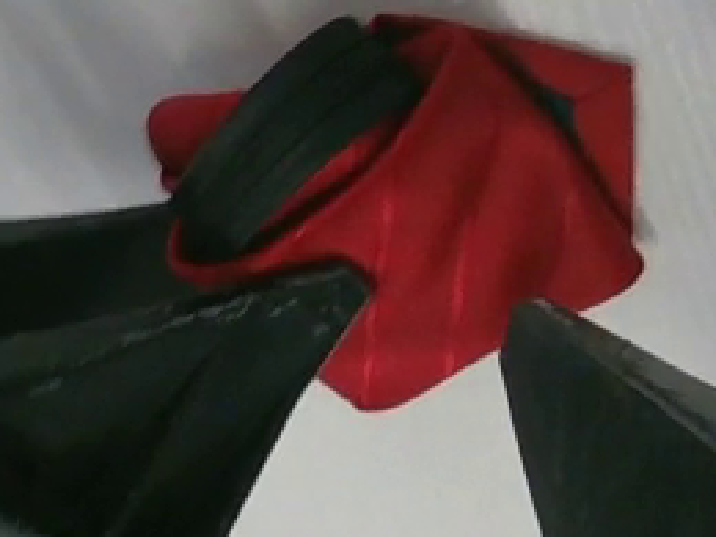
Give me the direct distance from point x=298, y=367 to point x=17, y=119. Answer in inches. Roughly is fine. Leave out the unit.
7
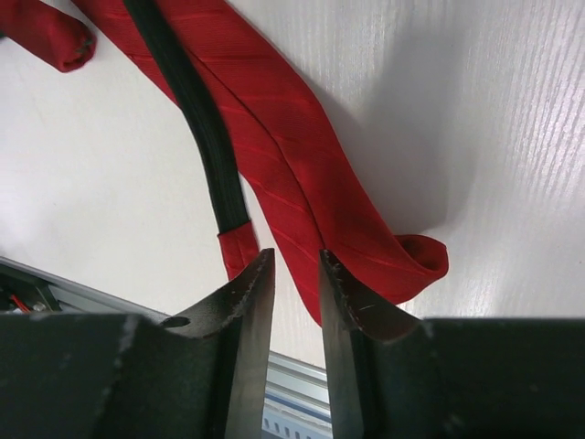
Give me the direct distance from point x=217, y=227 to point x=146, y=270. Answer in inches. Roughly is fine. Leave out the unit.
4
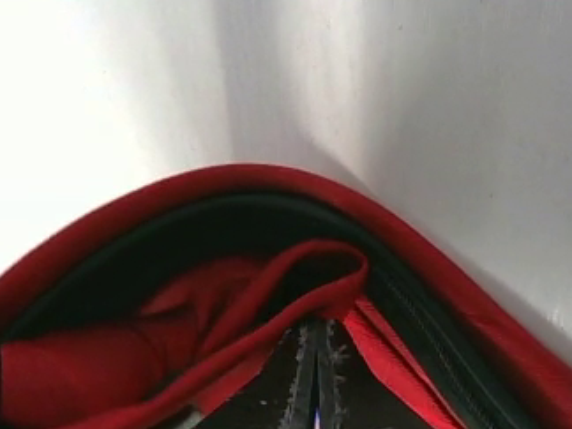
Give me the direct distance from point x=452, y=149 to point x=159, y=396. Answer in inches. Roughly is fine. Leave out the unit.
3
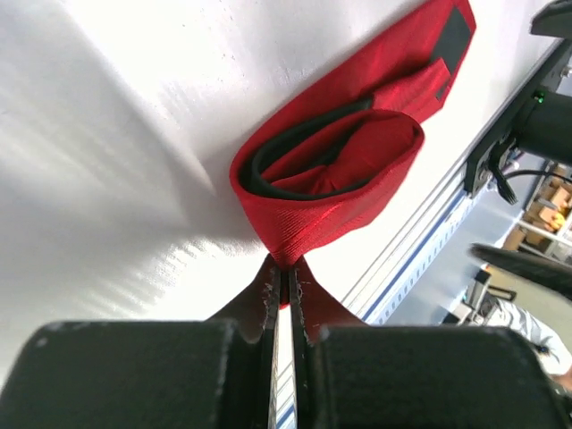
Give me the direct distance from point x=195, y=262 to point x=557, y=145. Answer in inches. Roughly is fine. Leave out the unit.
14
